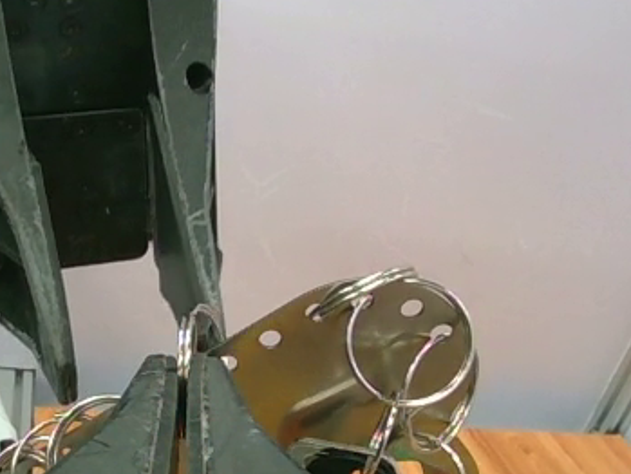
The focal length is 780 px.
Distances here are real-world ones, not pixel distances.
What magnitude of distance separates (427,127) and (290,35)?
0.566 ft

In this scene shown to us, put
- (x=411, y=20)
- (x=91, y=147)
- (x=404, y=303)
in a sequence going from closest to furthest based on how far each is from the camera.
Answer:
(x=404, y=303) < (x=91, y=147) < (x=411, y=20)

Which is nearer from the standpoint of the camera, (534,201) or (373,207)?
(373,207)

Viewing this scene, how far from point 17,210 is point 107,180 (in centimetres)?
5.6

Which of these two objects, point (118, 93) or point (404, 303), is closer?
point (404, 303)

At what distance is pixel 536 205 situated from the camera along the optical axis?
34.80 inches

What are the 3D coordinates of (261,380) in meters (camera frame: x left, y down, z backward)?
(0.011, 0.027, -0.146)

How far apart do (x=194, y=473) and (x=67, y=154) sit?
6.12 inches

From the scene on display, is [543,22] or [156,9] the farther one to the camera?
[543,22]

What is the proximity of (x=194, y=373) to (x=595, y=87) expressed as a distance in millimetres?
792

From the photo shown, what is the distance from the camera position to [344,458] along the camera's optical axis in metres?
0.145

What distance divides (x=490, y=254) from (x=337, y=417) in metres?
0.768

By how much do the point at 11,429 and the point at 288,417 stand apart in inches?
15.39

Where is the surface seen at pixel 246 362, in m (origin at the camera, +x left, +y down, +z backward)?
(0.013, 0.024, -0.146)

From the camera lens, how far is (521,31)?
2.608ft

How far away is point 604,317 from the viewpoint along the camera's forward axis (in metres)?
0.981

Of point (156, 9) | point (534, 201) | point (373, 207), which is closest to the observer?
point (156, 9)

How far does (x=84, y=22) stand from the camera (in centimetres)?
21.0

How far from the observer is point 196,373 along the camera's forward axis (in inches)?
5.08

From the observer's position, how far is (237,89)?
73.4 centimetres

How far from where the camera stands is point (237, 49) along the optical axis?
719 millimetres

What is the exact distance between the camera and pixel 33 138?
8.43 inches

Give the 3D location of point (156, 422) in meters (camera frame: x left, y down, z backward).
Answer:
(0.022, 0.026, -0.104)
